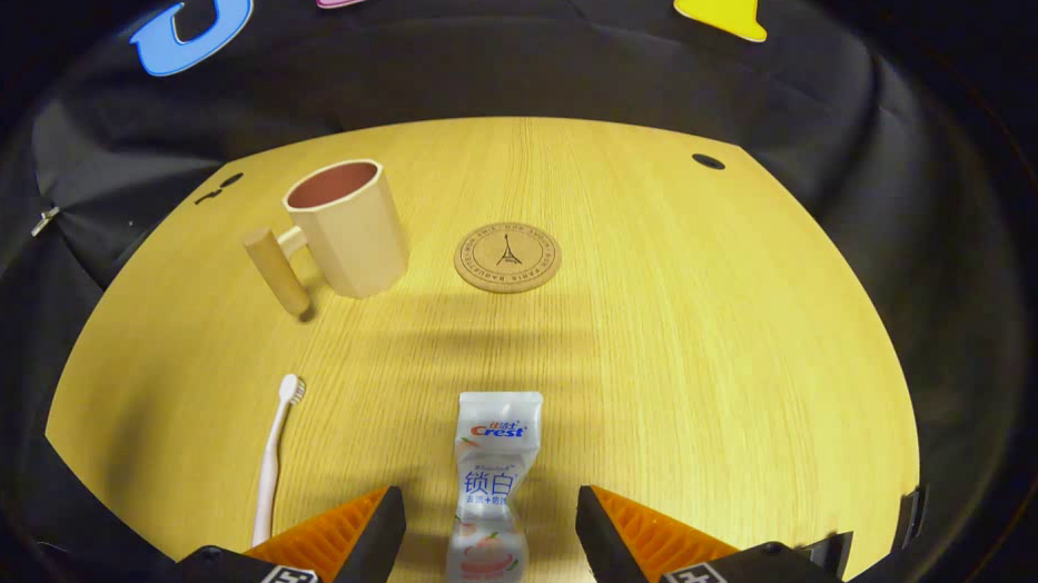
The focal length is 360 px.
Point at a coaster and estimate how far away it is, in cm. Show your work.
Position in the image: (507, 256)
Opposite edges: (455, 257), (560, 257)
Apparent span = 560 - 455 = 105 px
True span ≈ 9.3 cm
Depth = focal length * true span / apparent span = 360 * 9.3 / 105 = 31.9 cm
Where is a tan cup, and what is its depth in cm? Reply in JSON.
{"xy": [338, 204], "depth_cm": 21.5}
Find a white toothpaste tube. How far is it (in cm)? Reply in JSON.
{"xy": [497, 426], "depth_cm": 18.9}
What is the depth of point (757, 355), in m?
0.23
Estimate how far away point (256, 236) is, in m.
0.20
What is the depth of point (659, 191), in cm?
37.5
